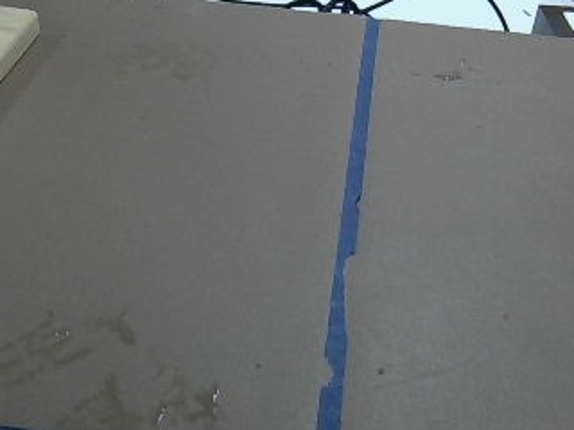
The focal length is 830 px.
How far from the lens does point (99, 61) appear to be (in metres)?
0.560

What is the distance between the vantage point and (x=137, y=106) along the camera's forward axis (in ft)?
1.711

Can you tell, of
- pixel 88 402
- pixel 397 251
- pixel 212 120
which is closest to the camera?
pixel 88 402

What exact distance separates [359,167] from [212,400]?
18.4cm

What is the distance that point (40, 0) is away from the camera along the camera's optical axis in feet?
2.030

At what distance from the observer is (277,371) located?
0.368 m

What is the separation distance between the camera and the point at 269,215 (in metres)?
0.449

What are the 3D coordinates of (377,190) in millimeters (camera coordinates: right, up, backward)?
(51, 14, -470)

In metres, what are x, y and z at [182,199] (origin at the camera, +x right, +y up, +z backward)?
(-0.057, 0.008, -0.455)

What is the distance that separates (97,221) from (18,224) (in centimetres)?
4.0

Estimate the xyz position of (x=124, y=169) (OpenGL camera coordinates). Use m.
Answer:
(-0.092, 0.026, -0.472)

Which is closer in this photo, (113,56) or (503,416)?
(503,416)

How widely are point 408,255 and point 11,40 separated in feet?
0.982

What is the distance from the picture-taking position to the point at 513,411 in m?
0.358

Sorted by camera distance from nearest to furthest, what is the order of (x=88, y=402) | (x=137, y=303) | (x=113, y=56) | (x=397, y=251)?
1. (x=88, y=402)
2. (x=137, y=303)
3. (x=397, y=251)
4. (x=113, y=56)

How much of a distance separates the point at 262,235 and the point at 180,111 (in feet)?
0.408

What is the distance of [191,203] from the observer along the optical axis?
17.84 inches

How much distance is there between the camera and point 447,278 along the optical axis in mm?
418

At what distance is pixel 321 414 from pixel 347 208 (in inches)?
5.42

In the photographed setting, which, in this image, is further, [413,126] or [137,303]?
[413,126]

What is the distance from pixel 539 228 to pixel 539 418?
129mm

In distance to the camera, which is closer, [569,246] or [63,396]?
[63,396]

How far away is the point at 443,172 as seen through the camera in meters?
0.486
